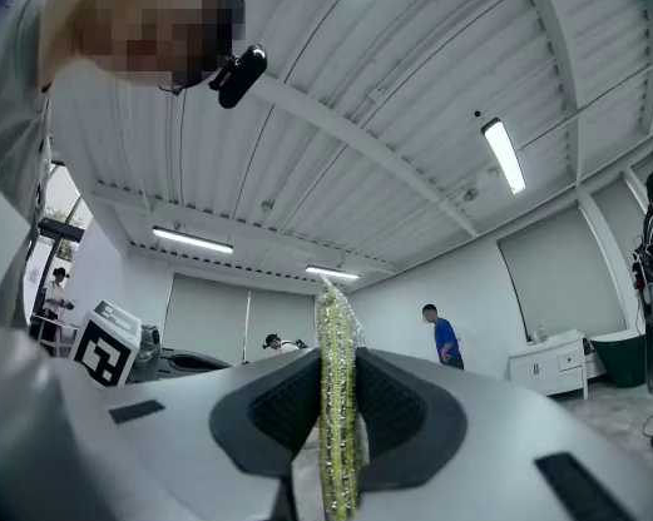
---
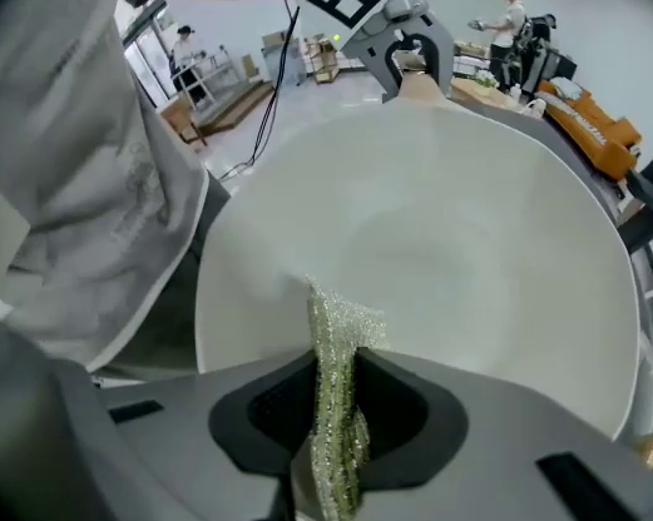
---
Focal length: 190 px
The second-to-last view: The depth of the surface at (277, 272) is 4.5 m.
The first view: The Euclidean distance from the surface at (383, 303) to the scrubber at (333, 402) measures 4.7 m.
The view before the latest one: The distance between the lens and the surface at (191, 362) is 0.2 m.
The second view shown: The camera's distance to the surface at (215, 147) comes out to 2.2 m.
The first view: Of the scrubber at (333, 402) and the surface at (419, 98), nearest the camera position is the scrubber at (333, 402).
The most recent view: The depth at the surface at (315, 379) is 0.1 m.
